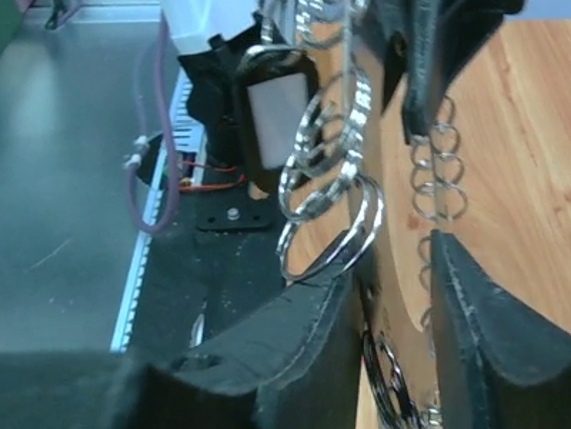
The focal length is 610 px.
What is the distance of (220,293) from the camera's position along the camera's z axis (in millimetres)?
529

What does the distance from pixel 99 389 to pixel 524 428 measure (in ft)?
0.110

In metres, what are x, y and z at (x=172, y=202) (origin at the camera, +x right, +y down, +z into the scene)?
(-0.101, -0.012, 0.597)

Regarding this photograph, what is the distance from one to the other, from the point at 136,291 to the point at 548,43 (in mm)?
566

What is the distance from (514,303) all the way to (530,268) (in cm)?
45.9

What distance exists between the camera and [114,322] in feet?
1.721

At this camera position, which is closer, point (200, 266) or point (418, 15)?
point (418, 15)

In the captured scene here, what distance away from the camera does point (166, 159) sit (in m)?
0.643

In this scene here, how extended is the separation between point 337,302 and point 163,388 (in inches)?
2.51

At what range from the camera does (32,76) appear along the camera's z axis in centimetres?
75.2

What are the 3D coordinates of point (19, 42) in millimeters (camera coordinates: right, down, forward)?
(-315, -209, 798)

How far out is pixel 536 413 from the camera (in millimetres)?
45

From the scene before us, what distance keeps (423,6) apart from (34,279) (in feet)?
1.531

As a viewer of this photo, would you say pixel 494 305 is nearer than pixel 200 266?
Yes

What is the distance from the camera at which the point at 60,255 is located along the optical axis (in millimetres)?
576

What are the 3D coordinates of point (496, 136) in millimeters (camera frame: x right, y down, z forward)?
(225, -83, 626)

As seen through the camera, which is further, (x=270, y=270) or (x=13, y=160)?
(x=13, y=160)

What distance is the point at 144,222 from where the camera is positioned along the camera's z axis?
586 millimetres

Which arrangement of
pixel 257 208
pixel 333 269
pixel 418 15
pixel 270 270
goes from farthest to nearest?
1. pixel 257 208
2. pixel 270 270
3. pixel 418 15
4. pixel 333 269

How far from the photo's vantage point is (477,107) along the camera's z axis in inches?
25.95

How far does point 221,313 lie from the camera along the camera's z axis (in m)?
0.516

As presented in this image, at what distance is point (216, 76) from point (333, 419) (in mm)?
442

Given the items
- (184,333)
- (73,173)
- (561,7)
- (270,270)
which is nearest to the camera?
(184,333)
